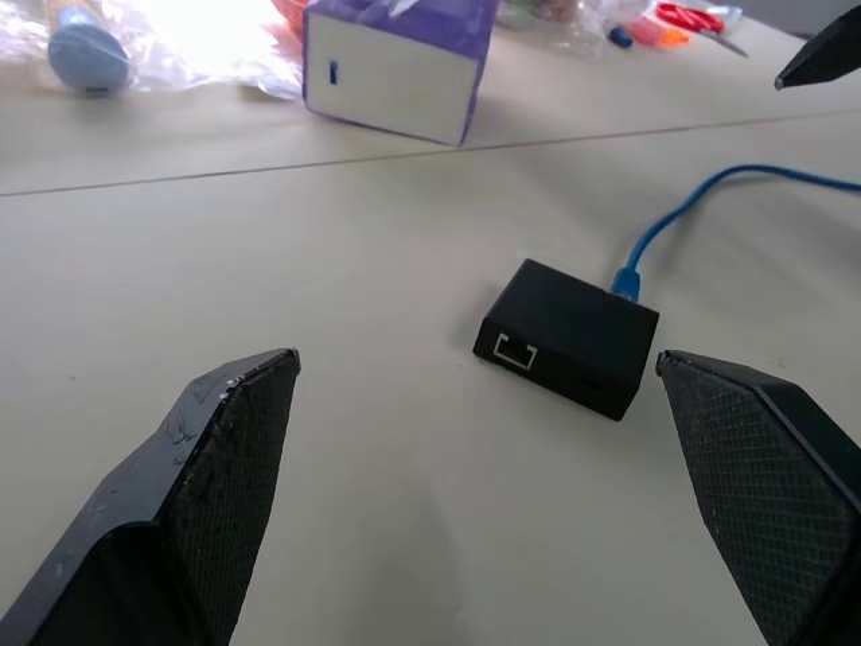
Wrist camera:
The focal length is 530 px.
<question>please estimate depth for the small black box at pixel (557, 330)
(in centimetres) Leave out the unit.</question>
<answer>18.0</answer>
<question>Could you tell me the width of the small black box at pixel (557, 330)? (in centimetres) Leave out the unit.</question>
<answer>5.3</answer>
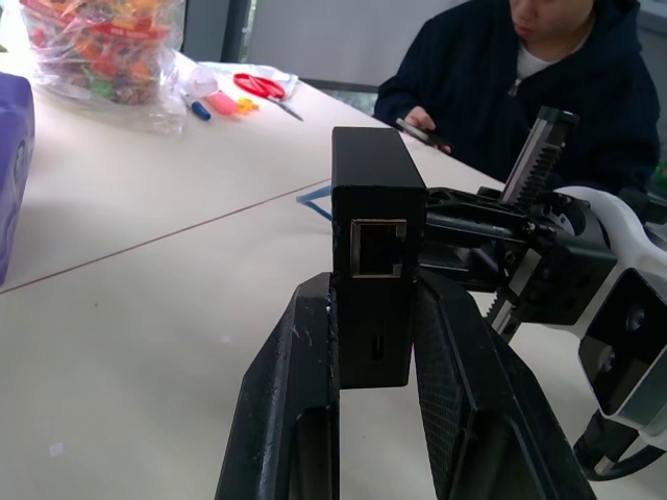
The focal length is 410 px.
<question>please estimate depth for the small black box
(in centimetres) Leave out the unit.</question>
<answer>8.5</answer>
